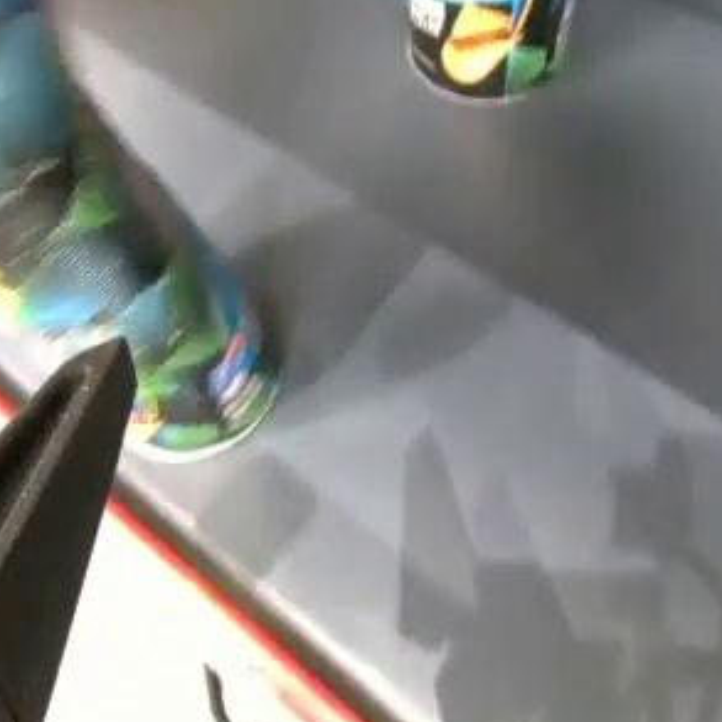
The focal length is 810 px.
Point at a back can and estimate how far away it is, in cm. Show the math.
Pixel: (486, 11)
Opposite edges: (410, 25), (565, 25)
Size in pixels = 565 − 410 = 155 px
Real size ≈ 6.1 cm
Distance = focal length × real size / size in pixels = 810 × 6.1 / 155 = 31.9 cm
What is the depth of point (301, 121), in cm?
35.6
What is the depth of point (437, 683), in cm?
25.1
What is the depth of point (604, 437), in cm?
27.7
